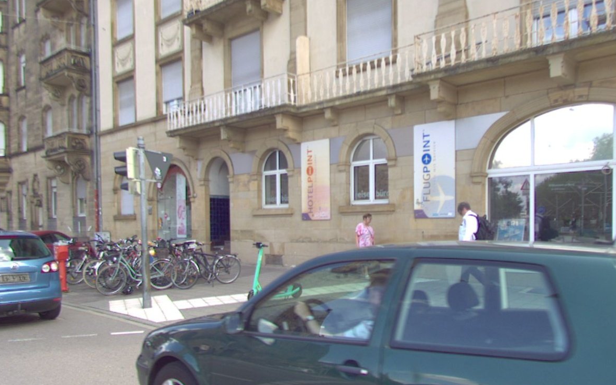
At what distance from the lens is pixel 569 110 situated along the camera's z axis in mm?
10762

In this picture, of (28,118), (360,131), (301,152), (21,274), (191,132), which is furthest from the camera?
(28,118)

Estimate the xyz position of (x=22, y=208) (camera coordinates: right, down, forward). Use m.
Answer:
(-16.75, 0.96, 31.27)

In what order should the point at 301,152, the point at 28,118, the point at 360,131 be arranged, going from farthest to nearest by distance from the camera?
1. the point at 28,118
2. the point at 301,152
3. the point at 360,131

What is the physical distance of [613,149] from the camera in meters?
10.1

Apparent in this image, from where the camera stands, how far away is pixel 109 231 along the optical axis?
23.4m

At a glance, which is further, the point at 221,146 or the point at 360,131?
the point at 221,146

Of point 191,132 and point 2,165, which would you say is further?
point 2,165

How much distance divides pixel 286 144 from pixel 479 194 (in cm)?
634

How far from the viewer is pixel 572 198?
609 inches

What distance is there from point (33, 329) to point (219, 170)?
1123cm

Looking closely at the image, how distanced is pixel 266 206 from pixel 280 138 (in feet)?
7.23

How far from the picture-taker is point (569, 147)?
34.7 feet

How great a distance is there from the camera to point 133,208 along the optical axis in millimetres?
22269

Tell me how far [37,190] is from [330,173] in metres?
21.8

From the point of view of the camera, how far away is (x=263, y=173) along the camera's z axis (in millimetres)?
16930

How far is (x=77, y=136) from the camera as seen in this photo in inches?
964

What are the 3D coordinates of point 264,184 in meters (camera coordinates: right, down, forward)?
(-1.39, -0.23, 16.88)

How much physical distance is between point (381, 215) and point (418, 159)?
1.71 m

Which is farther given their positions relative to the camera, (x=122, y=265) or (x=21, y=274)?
(x=122, y=265)

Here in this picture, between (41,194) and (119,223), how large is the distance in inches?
347

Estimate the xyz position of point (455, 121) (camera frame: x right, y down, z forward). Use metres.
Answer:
(3.42, -1.59, 12.14)

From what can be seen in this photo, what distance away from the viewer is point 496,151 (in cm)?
1168
